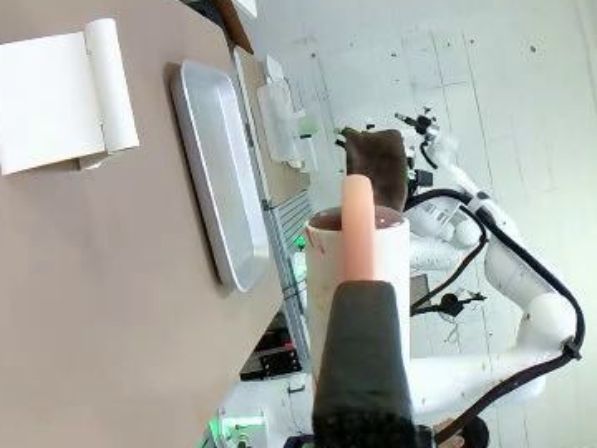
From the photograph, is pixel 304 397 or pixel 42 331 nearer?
pixel 42 331

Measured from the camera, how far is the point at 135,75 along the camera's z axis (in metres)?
0.72

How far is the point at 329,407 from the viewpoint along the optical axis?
0.356 ft

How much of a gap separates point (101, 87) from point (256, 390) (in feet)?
2.66

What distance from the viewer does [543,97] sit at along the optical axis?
12.112 ft

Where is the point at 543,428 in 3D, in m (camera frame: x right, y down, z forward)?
(1.795, 1.476, 3.982)

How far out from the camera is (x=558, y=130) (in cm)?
369.4

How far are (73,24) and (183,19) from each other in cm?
40.9

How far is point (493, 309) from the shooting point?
12.631 feet

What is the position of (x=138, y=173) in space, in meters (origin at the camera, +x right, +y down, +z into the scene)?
(-0.185, -0.060, 0.680)

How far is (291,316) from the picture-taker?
2.24 meters

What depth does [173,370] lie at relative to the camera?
65.6cm

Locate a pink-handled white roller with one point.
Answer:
(355,249)

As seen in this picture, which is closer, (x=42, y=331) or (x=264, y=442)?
(x=42, y=331)

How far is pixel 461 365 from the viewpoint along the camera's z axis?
105.8 centimetres

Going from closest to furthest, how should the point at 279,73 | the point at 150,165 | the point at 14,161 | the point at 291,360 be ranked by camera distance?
the point at 14,161 → the point at 150,165 → the point at 291,360 → the point at 279,73

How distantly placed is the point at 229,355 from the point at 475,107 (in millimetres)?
3334

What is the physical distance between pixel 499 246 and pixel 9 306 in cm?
102.4
